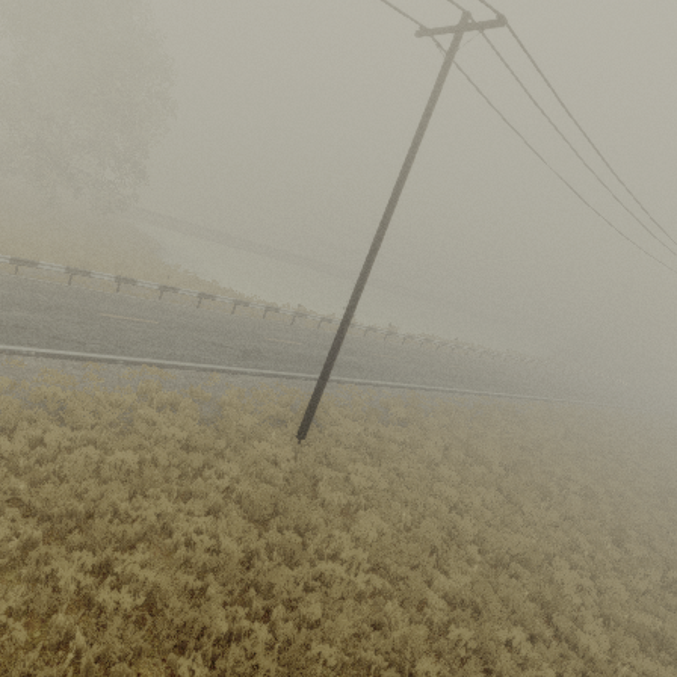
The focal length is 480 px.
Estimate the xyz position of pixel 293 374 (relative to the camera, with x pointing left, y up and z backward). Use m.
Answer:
(1.85, -1.44, -19.88)

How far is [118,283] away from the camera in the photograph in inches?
853

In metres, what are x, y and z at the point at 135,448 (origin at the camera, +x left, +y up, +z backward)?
(4.69, -2.51, -11.08)

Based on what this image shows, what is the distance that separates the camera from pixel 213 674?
22.5ft

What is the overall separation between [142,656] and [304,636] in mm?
2308

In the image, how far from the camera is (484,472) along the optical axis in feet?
55.5

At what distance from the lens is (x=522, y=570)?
12.2m

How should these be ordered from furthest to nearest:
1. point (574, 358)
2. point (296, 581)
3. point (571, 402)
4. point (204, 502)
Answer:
point (574, 358) → point (571, 402) → point (204, 502) → point (296, 581)

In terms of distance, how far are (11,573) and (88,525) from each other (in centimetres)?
153

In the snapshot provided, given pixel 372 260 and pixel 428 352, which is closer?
pixel 372 260

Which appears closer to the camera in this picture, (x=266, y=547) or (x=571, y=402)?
(x=266, y=547)

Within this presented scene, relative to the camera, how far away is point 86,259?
84.4 feet

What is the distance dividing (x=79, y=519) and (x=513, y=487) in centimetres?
1349

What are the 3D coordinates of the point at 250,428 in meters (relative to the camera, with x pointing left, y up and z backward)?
(2.57, -2.59, -14.03)

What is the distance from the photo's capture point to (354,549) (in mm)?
9976

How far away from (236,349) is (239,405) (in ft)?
17.6

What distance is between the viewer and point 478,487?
52.1 feet

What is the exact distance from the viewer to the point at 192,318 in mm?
21730

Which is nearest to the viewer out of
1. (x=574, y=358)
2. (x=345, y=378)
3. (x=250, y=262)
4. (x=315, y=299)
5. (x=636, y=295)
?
(x=345, y=378)
